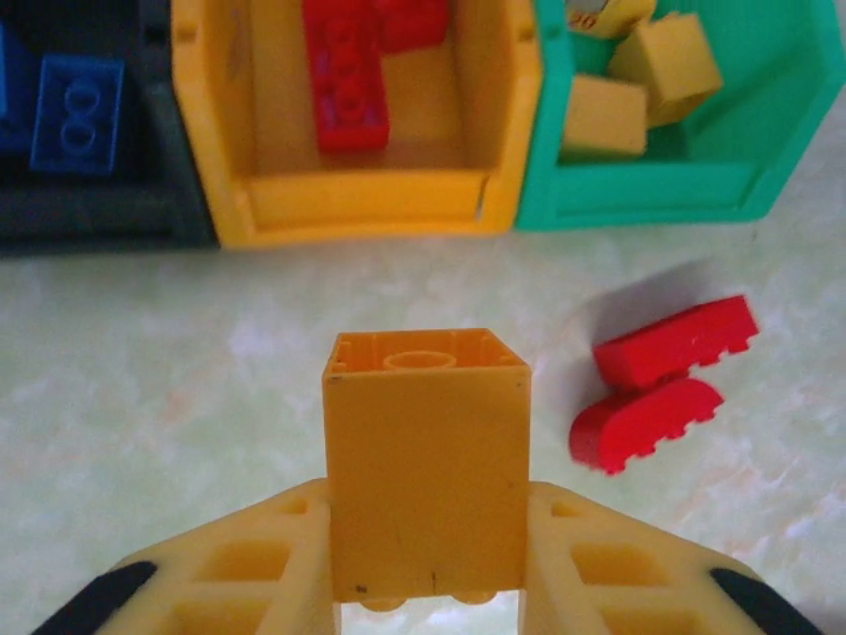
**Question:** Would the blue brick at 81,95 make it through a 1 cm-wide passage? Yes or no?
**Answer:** no

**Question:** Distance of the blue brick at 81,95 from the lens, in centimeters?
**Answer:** 21.4

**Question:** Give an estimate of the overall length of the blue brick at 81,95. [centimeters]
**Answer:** 4.8

